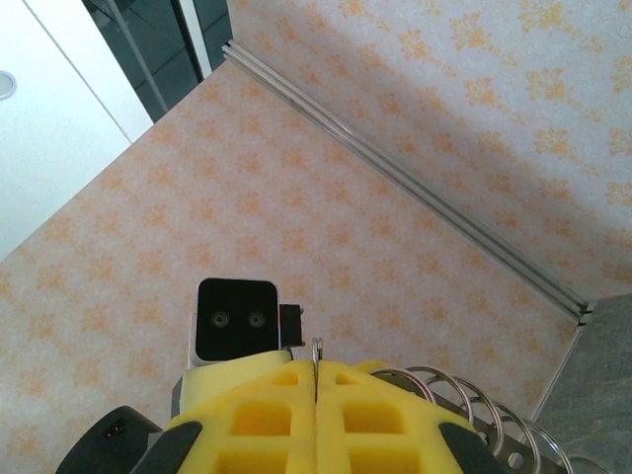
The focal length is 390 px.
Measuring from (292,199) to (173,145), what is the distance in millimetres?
286

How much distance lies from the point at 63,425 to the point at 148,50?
9.244 ft

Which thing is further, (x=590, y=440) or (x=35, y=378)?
(x=35, y=378)

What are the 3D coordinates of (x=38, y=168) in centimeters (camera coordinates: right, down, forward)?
(-147.1, -34.1, 199.4)

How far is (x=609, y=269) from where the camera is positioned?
66.3 centimetres

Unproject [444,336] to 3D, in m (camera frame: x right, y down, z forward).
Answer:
(0.247, 0.203, 0.762)

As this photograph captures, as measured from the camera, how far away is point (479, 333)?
770 millimetres

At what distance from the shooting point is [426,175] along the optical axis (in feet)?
2.64

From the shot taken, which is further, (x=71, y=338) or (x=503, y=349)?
(x=503, y=349)

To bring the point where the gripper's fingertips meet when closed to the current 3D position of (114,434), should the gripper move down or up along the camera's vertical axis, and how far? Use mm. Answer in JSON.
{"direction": "down", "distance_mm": 74}

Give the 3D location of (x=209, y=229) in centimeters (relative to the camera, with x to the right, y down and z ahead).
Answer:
(-22.4, -0.8, 78.5)

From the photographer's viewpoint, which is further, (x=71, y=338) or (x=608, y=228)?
(x=71, y=338)

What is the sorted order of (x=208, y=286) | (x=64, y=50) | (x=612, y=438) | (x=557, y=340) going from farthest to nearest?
(x=64, y=50) → (x=557, y=340) → (x=612, y=438) → (x=208, y=286)

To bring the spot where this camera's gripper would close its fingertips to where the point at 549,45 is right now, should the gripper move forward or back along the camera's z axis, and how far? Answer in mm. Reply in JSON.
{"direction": "forward", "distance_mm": 358}

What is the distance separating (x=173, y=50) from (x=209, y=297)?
3.37m

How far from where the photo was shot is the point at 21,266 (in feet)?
2.41

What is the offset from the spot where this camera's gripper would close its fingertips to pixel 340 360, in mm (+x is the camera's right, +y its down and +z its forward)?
(38, 206, 638)

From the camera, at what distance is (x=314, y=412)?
0.218 feet

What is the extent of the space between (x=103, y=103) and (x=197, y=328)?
241.4 cm

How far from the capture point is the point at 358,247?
800 mm

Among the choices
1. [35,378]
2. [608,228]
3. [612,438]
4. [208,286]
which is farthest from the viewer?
[35,378]

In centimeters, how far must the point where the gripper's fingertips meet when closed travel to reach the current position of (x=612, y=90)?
52.7

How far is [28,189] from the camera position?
2.01m

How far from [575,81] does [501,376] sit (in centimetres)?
54.7

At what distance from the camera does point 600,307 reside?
69.7 cm

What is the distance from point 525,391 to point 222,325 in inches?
29.89

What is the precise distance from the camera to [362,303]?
0.77m
